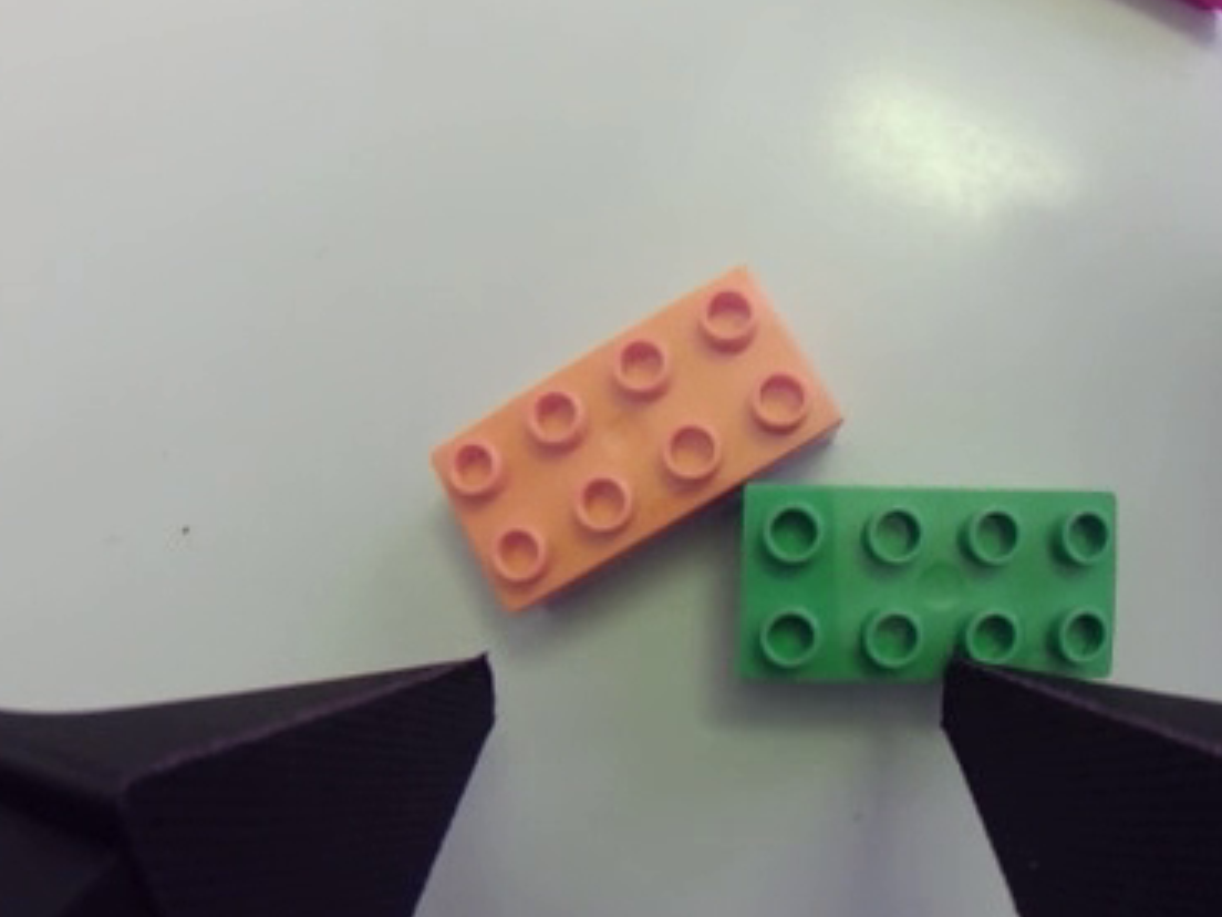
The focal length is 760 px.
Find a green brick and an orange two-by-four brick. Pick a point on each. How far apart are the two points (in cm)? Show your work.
Green brick: pixel (898, 576), depth ≈ 11.4 cm
Orange two-by-four brick: pixel (692, 400), depth ≈ 12.0 cm
Offset across the image ≈ 4.2 cm
Depth offset = 12.0 − 11.4 = 0.6 cm
Distance = √(offset across the image² + depth offset²) = √(4.2² + 0.6²) = 4.2 cm
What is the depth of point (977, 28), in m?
0.143
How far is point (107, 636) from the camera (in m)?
0.146
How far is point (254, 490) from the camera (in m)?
0.145
